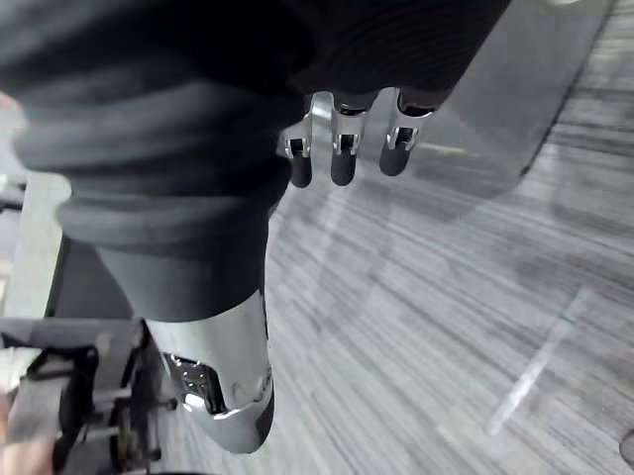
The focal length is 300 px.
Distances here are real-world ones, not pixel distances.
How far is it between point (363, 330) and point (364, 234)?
0.256m

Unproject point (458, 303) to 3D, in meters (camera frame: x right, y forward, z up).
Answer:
(0.302, 0.608, -0.112)

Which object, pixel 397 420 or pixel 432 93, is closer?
pixel 432 93

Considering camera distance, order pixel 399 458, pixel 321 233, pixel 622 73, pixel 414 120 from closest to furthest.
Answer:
pixel 414 120 → pixel 622 73 → pixel 399 458 → pixel 321 233

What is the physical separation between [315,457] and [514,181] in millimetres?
859

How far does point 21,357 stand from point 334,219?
1.616 meters

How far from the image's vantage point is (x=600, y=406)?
0.431 metres

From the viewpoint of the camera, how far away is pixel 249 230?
6.7 cm

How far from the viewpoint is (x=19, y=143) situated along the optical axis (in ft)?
0.173

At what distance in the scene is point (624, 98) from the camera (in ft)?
1.465

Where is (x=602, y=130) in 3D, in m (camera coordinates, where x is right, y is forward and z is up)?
(0.464, 0.465, 0.187)

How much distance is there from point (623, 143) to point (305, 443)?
0.991 metres

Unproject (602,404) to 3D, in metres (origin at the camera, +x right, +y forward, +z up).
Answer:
(0.432, 0.430, -0.230)

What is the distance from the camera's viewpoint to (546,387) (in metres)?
0.485

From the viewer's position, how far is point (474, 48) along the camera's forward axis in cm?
6.4

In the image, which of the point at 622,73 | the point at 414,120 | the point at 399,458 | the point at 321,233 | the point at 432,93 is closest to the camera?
the point at 432,93

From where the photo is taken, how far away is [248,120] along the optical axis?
0.051 meters

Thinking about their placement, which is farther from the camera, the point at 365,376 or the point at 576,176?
the point at 365,376

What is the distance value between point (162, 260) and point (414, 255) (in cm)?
69.1

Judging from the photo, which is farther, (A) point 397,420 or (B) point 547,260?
(A) point 397,420

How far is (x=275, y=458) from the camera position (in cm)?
97.8

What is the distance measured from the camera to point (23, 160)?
5.5cm

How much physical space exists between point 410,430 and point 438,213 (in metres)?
0.482
